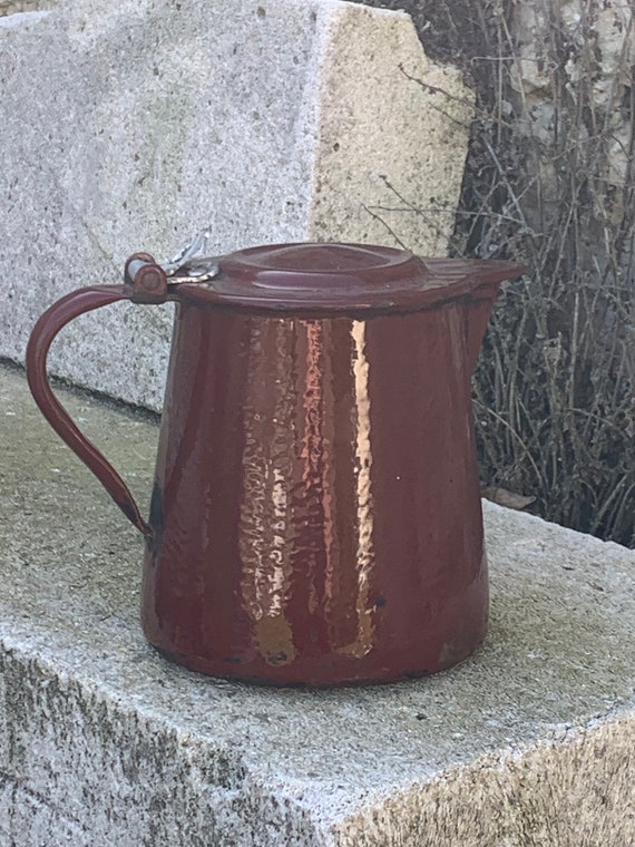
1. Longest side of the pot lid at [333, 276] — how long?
approximately 14.5 cm
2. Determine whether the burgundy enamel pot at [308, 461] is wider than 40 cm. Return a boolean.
false
